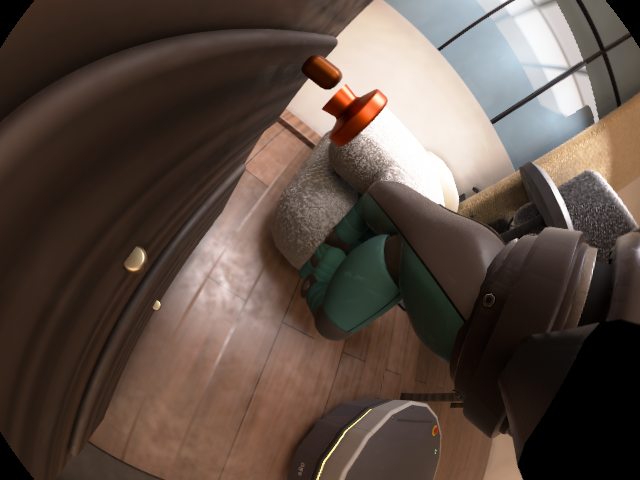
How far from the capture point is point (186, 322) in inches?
20.44

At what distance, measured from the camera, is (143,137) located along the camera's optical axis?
64 mm

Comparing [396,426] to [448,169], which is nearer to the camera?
[396,426]

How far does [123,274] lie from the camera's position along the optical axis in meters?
0.121

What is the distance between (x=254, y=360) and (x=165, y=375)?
27.3cm

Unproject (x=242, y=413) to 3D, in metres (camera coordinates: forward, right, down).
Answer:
(0.492, -0.226, 0.507)

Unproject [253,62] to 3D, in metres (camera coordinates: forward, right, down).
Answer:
(0.098, -0.039, -0.103)

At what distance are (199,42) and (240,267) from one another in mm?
688

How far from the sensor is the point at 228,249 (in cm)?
68.5

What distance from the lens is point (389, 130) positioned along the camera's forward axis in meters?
0.648

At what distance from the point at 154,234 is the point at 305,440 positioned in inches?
29.22

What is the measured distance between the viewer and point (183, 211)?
254 millimetres

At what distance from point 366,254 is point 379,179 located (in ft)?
1.476

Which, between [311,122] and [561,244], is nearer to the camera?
[561,244]

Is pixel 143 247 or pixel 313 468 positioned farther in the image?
pixel 313 468

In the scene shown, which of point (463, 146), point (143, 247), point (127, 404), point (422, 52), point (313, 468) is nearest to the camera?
point (143, 247)

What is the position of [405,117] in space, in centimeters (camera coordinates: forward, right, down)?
(102.3, 45.9, -65.7)

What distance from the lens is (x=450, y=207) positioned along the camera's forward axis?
104.5 centimetres

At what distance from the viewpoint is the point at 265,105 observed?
0.635ft

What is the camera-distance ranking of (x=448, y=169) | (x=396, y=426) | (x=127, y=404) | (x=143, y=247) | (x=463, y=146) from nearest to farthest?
1. (x=143, y=247)
2. (x=127, y=404)
3. (x=396, y=426)
4. (x=463, y=146)
5. (x=448, y=169)

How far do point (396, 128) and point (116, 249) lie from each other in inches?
33.39

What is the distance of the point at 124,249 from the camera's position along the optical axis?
0.105 meters

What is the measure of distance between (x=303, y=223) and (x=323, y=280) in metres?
0.465
